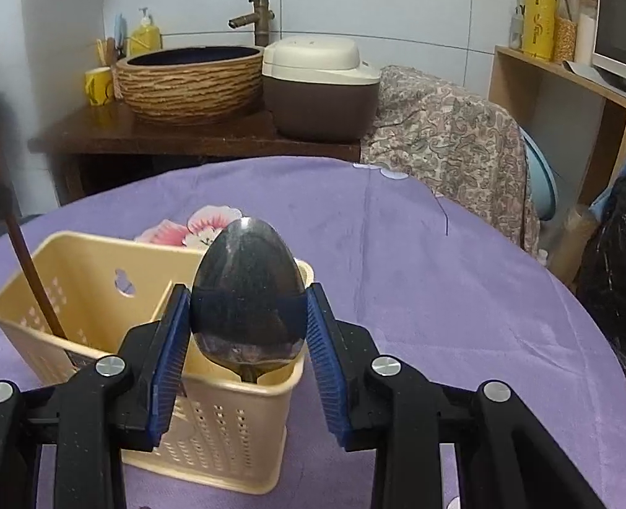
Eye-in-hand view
Between pixel [247, 395] and pixel [333, 67], which is at greater depth?

Pixel [333, 67]

Could you estimate how far pixel [315, 152] is from the camera in millimeters? Roughly is fine.

719 millimeters

Please tell me the depth of pixel [329, 269] as seen from the camera. Answer in millimeters. Roughly is fine.

403 millimeters

I'd like the distance from the camera to pixel [43, 165]. Answer in millimeters. Roughly is fine.

809 millimeters

If I'm looking through this camera, how far away is pixel [115, 359] in millimeters? Roughly is fine.

75 millimeters

From the camera, how far is pixel [12, 91] in millimeters? Roughly is fine.

677 millimeters

Distance of pixel [333, 67] relative to pixel [115, 359] in millimeters? Roughly is fine.

652 millimeters

